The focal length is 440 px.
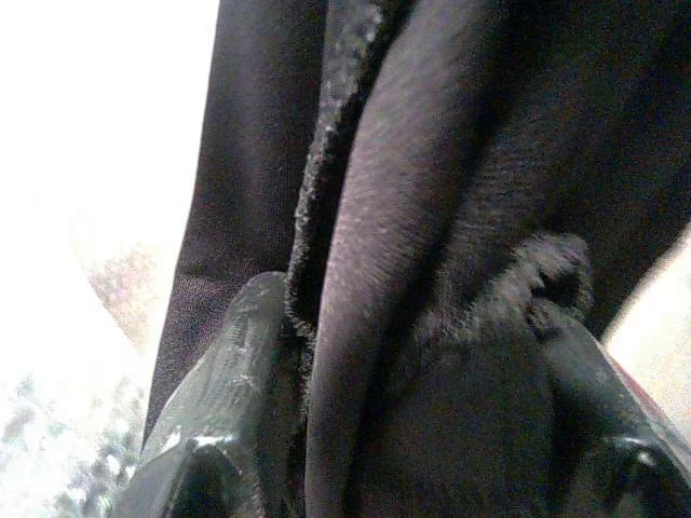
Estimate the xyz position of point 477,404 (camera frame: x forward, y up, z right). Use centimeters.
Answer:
(6.7, -2.2, 2.0)

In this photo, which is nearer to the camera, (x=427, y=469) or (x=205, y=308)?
(x=427, y=469)

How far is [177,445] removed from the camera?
56 mm

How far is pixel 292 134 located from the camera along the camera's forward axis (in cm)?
8.5

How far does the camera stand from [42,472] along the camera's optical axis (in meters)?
0.102

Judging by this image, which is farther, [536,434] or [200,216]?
[200,216]

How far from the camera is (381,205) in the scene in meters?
0.059

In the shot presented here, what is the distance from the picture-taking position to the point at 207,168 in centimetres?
9.6

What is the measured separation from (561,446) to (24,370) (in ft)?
0.382

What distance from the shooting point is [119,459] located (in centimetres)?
11.2

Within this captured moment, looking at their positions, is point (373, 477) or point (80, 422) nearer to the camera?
point (373, 477)

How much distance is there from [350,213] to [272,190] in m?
0.036

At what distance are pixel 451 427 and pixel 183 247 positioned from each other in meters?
0.072

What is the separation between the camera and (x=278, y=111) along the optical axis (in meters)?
0.084

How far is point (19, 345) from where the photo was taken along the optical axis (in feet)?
0.355

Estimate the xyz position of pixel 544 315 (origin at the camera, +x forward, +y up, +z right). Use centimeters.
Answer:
(7.2, -0.9, 3.2)

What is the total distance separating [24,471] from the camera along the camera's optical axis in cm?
10.0

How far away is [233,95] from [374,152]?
0.042 m

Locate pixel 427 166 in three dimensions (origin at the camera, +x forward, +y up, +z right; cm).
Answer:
(5.7, 1.2, 1.0)

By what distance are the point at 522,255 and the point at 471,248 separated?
0.011m
